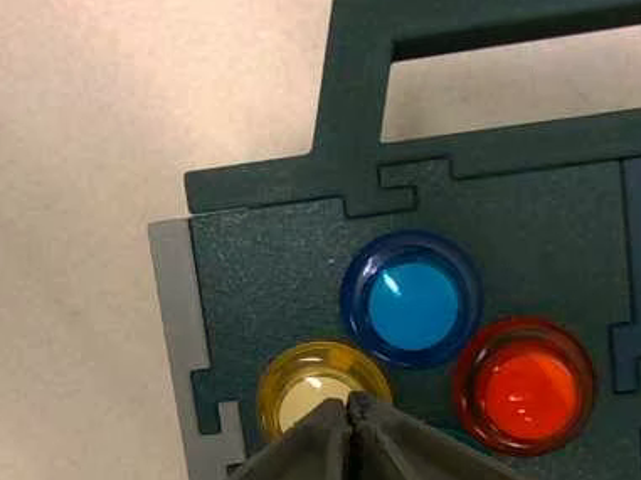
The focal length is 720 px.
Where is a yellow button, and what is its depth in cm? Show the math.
Position in the image: (310, 379)
Endpoints: (257, 401), (375, 362)
Size in pixels = √((375 - 257)² + (401 - 362)²) = 124 px
Real size ≈ 3.0 cm
Distance = focal length · real size / size in pixels = 720 · 3.0 / 124 = 17.4 cm
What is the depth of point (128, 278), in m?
0.26
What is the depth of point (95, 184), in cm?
26.0
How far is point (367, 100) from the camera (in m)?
0.16
